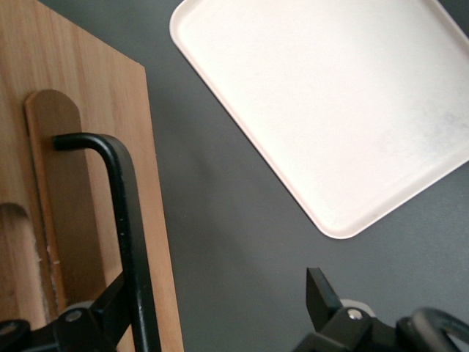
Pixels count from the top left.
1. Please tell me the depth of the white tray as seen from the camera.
0.361 m.
